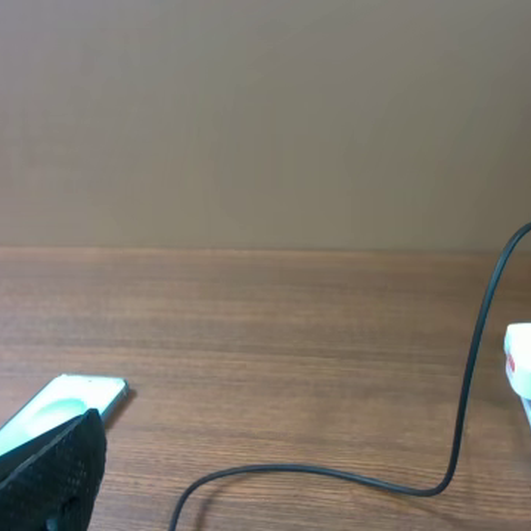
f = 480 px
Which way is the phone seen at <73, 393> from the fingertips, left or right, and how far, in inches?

Best guess: 8.3 in left.

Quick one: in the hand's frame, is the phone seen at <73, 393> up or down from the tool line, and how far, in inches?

The gripper should go 7.0 in down.

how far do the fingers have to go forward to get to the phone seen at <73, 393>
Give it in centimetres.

The phone seen at <73, 393> is 22.8 cm ahead.

